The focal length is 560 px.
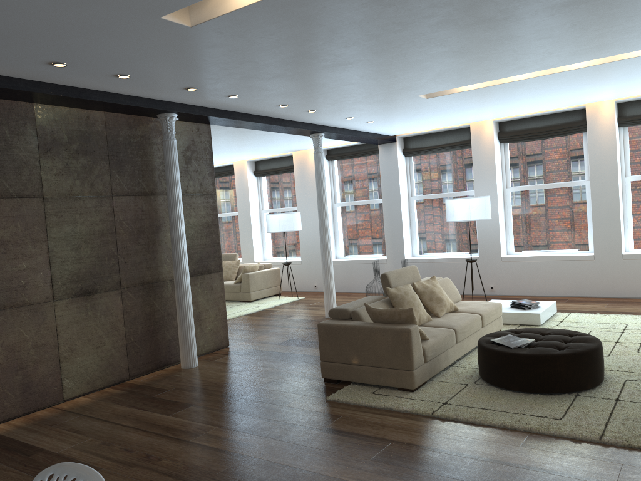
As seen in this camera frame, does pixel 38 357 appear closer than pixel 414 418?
No

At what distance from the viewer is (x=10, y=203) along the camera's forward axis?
16.7ft

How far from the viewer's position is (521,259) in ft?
30.6

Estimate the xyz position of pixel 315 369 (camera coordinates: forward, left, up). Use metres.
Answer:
(5.88, 0.05, -1.37)

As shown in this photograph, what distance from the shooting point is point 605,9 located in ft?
13.6

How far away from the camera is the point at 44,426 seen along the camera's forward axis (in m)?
4.78

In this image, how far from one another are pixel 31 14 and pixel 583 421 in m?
4.56

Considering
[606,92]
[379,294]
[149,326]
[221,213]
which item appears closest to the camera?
[149,326]

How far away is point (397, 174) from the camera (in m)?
10.5

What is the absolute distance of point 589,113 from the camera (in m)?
8.58

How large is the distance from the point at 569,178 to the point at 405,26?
6075mm

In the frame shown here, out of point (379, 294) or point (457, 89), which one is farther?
point (379, 294)

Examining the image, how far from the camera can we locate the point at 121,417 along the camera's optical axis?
486cm

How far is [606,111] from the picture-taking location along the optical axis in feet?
27.7

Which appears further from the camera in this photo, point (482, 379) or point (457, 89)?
point (457, 89)

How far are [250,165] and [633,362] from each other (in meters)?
9.31

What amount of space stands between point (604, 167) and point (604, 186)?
0.97 feet

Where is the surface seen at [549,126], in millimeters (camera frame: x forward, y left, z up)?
(9157, -3784, 1884)

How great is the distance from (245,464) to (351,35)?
10.6ft

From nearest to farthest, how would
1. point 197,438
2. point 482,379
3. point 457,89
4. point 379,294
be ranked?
point 197,438
point 482,379
point 457,89
point 379,294

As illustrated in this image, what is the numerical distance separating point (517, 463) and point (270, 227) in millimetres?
7886

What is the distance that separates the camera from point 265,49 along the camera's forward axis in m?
4.50

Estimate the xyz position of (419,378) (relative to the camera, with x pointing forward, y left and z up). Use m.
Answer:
(4.92, -0.88, -1.22)
